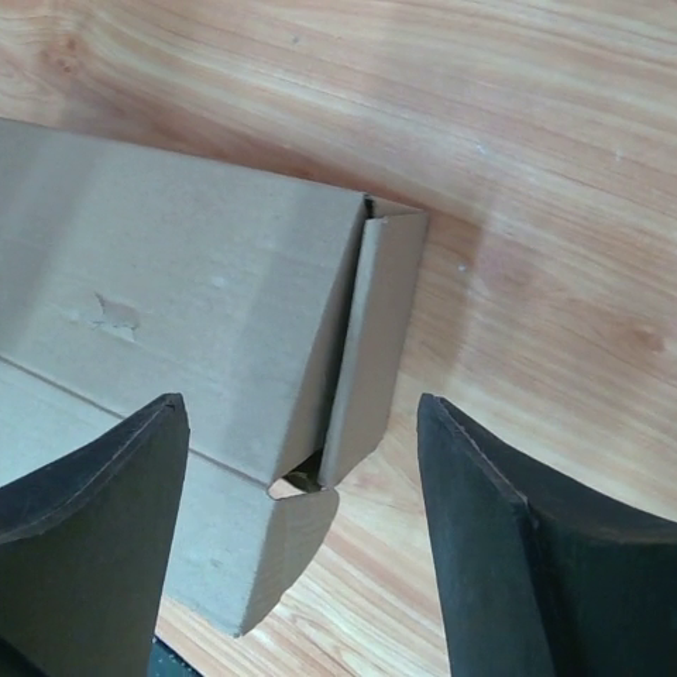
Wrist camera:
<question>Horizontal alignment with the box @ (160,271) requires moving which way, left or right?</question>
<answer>Left for the box @ (160,271).</answer>
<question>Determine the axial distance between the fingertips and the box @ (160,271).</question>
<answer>The box @ (160,271): 63 mm.</answer>
